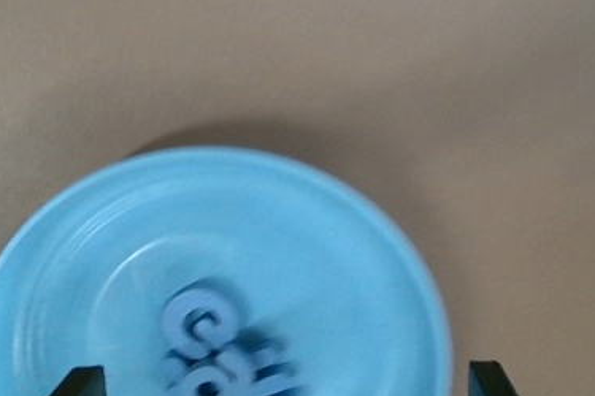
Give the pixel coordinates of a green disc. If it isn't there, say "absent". absent
Tell me the up/down offset of the blue plate near <54, 260> relative to the end effector's line of sight in the wrist image. If it isn't there, say "absent". 5 mm up.
How far apart are the fingertips and the blue letters near <221, 354>? If it isn't there, say "absent". 106 mm.
